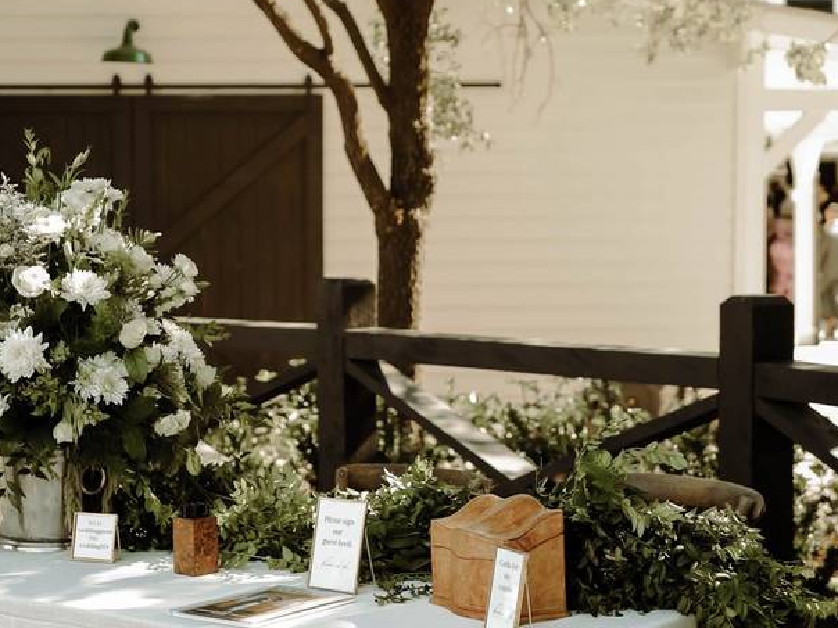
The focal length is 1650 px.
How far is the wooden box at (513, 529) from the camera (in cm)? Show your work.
Endpoints: (431, 558), (564, 558)
Real size: about 23.5 cm
Size in pixels = 564 - 431 = 133 px
Distance from the camera = focal length * real size / size in pixels = 1650 * 23.5 / 133 = 291.5 cm
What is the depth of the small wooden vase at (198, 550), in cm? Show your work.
Endpoints: (197, 517), (197, 576)
Real size: about 12.0 cm
Size in pixels = 576 - 517 = 59 px
Distance from the camera = focal length * real size / size in pixels = 1650 * 12.0 / 59 = 335.6 cm
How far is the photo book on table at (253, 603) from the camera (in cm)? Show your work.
Endpoints: (175, 613), (352, 595)
Real size: about 32.2 cm
Size in pixels = sqrt((352 - 175)^2 + (613 - 595)^2) = 178 px
Distance from the camera = focal length * real size / size in pixels = 1650 * 32.2 / 178 = 298.5 cm
